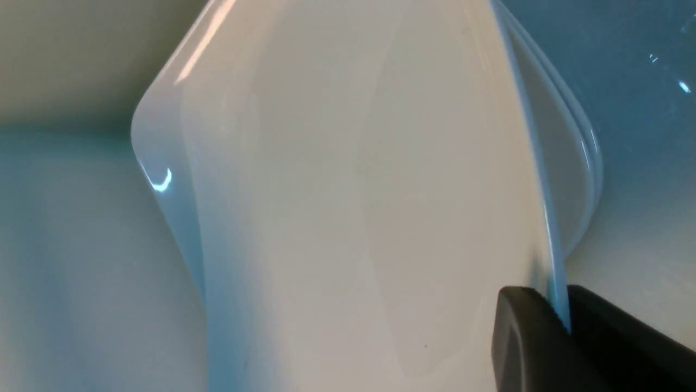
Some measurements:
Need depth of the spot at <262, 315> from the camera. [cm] Estimated at 26.6 cm.
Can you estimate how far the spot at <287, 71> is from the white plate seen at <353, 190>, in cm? That's roughly 7.3 cm.
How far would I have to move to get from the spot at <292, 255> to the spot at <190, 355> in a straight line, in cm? That's roughly 9.1 cm.
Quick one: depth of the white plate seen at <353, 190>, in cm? It's roughly 23.6 cm from the lens.
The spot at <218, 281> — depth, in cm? Maybe 28.9 cm.
